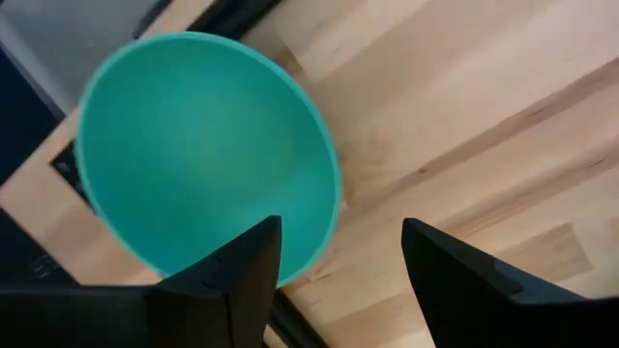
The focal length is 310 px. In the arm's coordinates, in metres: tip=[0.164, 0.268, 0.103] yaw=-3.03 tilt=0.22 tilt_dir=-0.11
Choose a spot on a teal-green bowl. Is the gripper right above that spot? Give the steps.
Teal-green bowl: at (205, 150)
Spot straight below the gripper: (363, 154)
Error right in the image ≈ -0.116 m
Error up in the image ≈ 0.001 m
Image right, in the arm's axes = (cos(yaw), sin(yaw)) = (cos(-3.03), sin(-3.03)) = (-0.994, -0.111)
Image up, in the arm's axes = (-sin(yaw), cos(yaw)) = (0.111, -0.994)
Move = error right * image right + error up * image up = -0.116 * (-0.994, -0.111) + 0.001 * (0.111, -0.994) = (0.115, 0.012) m
Goal = tip + move = (0.164, 0.268) + (0.115, 0.012) = (0.279, 0.280) m
Length of the move = sqrt(0.115^2 + 0.012^2) = 0.116 m
Lined up (within 0.02 m)? 0.116 >= 0.02, so no
